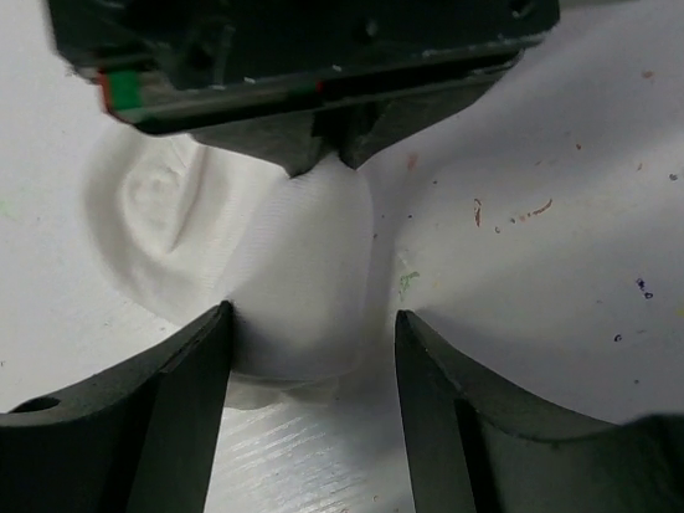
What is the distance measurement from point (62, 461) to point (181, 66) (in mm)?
49

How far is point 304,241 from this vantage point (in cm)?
13.7

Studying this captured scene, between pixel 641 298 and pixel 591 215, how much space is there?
2.8 cm

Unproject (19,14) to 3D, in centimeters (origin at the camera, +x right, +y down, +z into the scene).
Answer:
(-14.1, -10.6, 20.8)

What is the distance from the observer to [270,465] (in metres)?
0.167

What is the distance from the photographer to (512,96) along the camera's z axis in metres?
0.154

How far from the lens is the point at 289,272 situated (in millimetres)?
139

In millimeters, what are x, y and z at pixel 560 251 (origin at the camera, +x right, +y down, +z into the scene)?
(66, -1, 148)

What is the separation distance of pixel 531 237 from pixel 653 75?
0.059 m

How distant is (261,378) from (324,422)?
3.1 cm

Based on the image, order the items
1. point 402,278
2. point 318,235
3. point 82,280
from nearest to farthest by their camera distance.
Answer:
point 318,235 → point 402,278 → point 82,280

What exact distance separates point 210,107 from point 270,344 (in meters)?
0.088

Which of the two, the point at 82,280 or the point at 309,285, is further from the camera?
the point at 82,280

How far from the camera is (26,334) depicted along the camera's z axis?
197 mm

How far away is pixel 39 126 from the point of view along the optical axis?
20.2 centimetres

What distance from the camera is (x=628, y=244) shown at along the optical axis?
14.3cm

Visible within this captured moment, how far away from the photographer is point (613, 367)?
0.466 ft

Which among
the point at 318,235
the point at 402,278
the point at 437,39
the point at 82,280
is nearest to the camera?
the point at 437,39

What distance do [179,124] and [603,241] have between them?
4.98 inches

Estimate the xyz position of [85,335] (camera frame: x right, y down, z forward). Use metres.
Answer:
(-0.102, 0.031, 0.189)

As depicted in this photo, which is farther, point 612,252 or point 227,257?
point 227,257

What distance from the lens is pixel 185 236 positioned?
0.171 m
